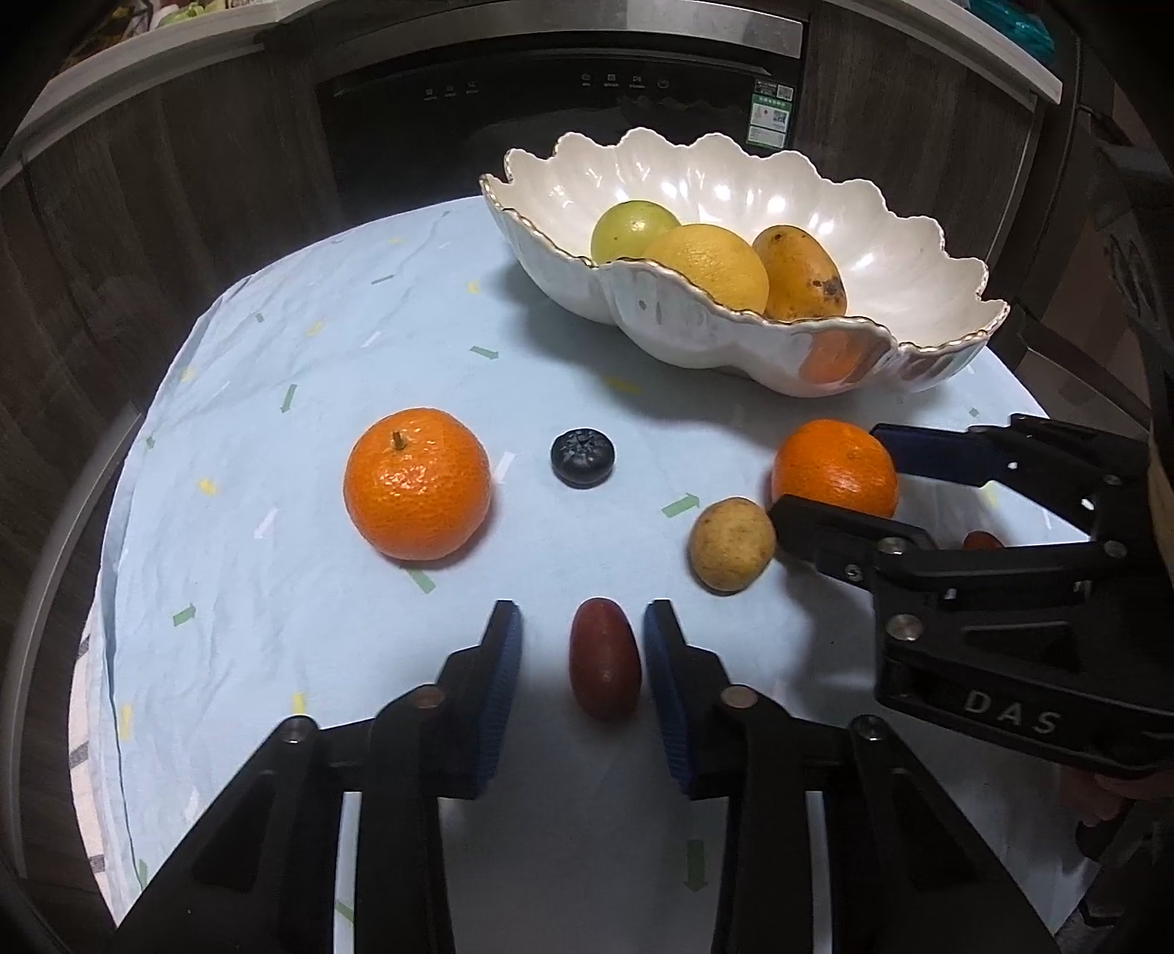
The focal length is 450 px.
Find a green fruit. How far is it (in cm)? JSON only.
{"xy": [625, 230], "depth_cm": 18.0}
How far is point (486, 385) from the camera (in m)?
0.183
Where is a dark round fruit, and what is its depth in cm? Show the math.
Position in the image: (580, 455)
Edges: (551, 458), (614, 458)
Size in the image = 614 - 551 = 63 px
Physical size ~ 2.1 cm
Depth = focal length * physical size / size in the image = 450 * 2.1 / 63 = 15.0 cm
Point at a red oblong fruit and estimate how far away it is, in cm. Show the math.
Position in the image: (605, 657)
Edges: (568, 661), (639, 657)
Size in the image = sqrt((639 - 568)**2 + (661 - 657)**2) = 71 px
Physical size ~ 1.8 cm
Depth = focal length * physical size / size in the image = 450 * 1.8 / 71 = 11.4 cm
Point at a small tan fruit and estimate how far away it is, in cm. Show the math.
Position in the image: (731, 541)
Edges: (698, 576), (764, 510)
Size in the image = sqrt((764 - 698)**2 + (576 - 510)**2) = 93 px
Physical size ~ 2.7 cm
Depth = focal length * physical size / size in the image = 450 * 2.7 / 93 = 13.1 cm
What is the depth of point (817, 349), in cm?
11.8
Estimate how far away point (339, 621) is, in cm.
12.3
